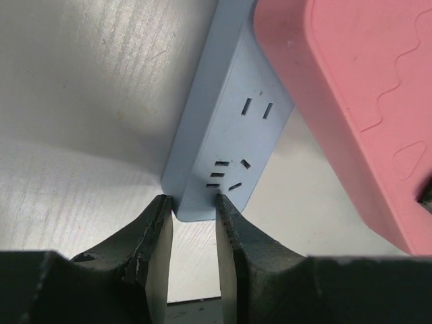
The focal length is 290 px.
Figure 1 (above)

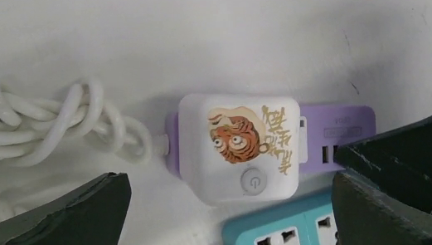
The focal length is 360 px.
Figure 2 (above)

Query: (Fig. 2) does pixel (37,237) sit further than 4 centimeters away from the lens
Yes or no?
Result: Yes
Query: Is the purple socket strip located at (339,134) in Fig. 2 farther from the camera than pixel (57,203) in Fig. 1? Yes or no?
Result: Yes
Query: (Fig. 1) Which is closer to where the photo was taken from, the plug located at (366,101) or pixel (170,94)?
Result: The plug located at (366,101)
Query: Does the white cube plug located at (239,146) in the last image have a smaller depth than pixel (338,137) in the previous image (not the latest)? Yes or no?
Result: No
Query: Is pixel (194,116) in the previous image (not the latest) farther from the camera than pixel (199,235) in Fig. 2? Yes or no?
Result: No
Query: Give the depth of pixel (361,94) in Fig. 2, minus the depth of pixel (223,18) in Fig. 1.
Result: 18.9 centimeters
